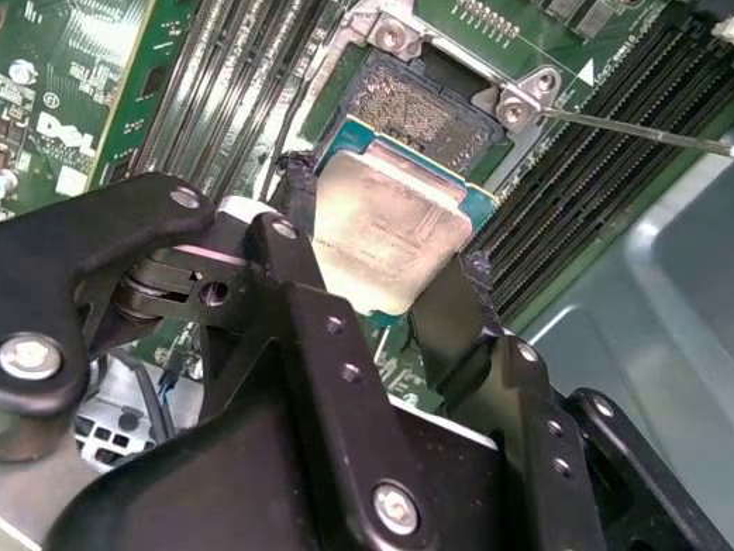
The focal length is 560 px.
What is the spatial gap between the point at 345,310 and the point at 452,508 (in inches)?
1.31

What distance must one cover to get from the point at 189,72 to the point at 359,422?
14.3 centimetres

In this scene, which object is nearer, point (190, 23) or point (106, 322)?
point (106, 322)

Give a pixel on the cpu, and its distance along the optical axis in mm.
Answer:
(390,231), 147 mm

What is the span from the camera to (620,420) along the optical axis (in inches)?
4.58

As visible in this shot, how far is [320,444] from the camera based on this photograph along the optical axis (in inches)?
2.63

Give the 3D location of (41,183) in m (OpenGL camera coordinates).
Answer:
(-0.121, 0.034, -0.199)

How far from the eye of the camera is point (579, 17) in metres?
0.165

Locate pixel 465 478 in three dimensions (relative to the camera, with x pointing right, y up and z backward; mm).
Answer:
(14, -30, -83)

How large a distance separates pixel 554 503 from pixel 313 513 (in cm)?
3.5

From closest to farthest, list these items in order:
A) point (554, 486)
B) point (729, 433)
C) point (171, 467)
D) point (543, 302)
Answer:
point (171, 467), point (554, 486), point (729, 433), point (543, 302)

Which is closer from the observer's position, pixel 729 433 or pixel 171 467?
pixel 171 467

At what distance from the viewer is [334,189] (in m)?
0.140

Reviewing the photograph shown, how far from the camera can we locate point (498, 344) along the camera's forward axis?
12.7 centimetres

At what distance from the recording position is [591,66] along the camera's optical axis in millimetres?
179

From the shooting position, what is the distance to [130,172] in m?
0.189

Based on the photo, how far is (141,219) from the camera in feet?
0.298

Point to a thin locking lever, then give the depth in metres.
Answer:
(645,131), 0.140 metres

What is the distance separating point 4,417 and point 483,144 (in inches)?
6.52
